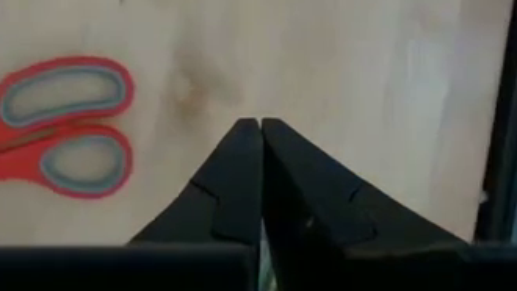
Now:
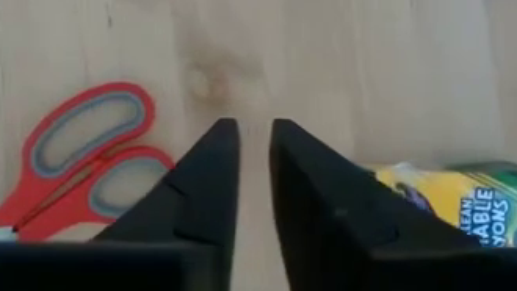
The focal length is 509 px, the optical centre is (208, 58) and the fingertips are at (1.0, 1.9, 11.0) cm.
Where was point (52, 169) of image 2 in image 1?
[15, 119]
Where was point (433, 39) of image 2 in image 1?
[391, 127]
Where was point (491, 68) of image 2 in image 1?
[428, 167]
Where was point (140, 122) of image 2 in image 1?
[116, 104]
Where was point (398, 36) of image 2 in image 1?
[364, 114]
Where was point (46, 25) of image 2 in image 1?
out of view
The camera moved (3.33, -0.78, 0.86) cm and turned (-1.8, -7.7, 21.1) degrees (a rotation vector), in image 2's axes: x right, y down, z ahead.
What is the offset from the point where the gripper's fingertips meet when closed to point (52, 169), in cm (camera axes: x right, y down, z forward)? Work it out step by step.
Same point in image 1: (15, 119)
Lens distortion: small
Corrected for the turn = (15, 119) rotated by (1.8, 7.7, -21.1) degrees = (119, 152)
Disparity in x = 119 − 52 = 67 px
Pixels from centre = 119 − 208 = -89 px
Depth = (focal length × move right − pixels from centre × move ahead) / disparity = (509 × 3.33 − (-89) × 0.86) / 67 = (1694.97 − (-76.54)) / 67 = 1771.51 / 67 = 26.4 cm
Right of the camera = (x − centre x) × depth / focal length = (52 − 208) × 26.4 / 509 = -8.1 cm
Down from the camera = (y − centre y) × depth / focal length = (169 − 58) × 26.4 / 509 = 5.8 cm
From the fingertips = (right, down, depth) − fingertips = (-8.1, 5.8, 26.4) − (1.0, 1.9, 11.0) = (-9.1, 3.9, 15.4) cm
Would closing now pinch that exact spot? no
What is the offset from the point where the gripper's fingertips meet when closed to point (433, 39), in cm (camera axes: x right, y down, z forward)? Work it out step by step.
Same point in image 1: (391, 127)
Lens distortion: small
Corrected for the turn = (391, 127) rotated by (1.8, 7.7, -21.1) degrees = (482, 27)
Disparity in x = 482 − 433 = 49 px
Pixels from centre = 482 − 208 = 274 px
Depth = (focal length × move right − pixels from centre × move ahead) / disparity = (509 × 3.33 − 274 × 0.86) / 49 = (1694.97 − 235.64) / 49 = 1459.33 / 49 = 29.8 cm
Right of the camera = (x − centre x) × depth / focal length = (433 − 208) × 29.8 / 509 = 13.2 cm
Down from the camera = (y − centre y) × depth / focal length = (39 − 58) × 29.8 / 509 = -1.1 cm
From the fingertips = (right, down, depth) − fingertips = (13.2, -1.1, 29.8) − (1.0, 1.9, 11.0) = (12.2, -3.0, 18.8) cm
Would closing now pinch that exact spot? no
